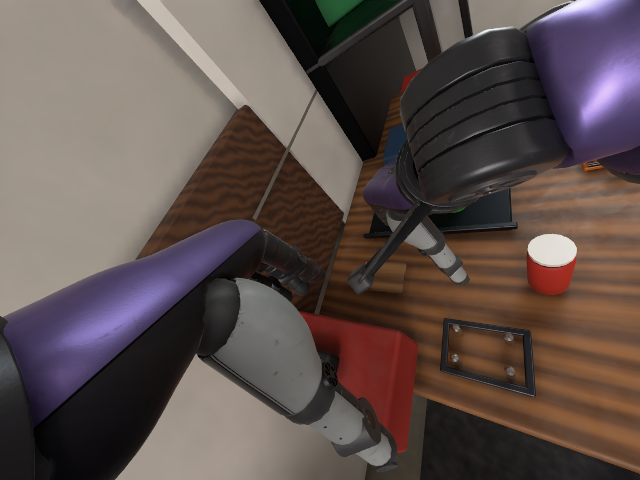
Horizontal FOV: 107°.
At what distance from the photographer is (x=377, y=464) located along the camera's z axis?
183 mm

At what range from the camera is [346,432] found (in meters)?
0.159

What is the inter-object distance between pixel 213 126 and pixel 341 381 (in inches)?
28.82

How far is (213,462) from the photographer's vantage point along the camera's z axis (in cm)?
62.3

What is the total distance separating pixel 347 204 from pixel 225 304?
0.910m

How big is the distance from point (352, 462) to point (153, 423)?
1413mm

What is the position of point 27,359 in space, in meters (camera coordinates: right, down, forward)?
(-0.075, 0.031, 0.062)

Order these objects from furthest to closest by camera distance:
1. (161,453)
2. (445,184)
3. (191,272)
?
(161,453) > (445,184) > (191,272)

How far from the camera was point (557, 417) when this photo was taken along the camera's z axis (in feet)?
1.340

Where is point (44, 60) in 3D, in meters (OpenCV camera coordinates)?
(-0.498, -0.325, 0.432)

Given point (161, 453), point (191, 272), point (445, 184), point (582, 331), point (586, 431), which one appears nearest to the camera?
point (191, 272)

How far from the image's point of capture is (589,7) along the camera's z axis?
114mm

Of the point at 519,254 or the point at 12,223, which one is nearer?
the point at 12,223

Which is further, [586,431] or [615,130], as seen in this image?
[586,431]

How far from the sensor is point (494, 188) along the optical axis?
157 millimetres

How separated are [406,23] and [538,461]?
2.274 meters

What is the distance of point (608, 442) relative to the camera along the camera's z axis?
36.8 centimetres

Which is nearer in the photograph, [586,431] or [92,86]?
[586,431]

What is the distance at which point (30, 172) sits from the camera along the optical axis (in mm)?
412

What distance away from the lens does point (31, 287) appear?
0.407 m

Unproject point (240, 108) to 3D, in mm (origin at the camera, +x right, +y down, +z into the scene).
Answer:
(-222, -367, 666)

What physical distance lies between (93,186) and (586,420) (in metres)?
0.974

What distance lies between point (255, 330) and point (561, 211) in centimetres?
74.6
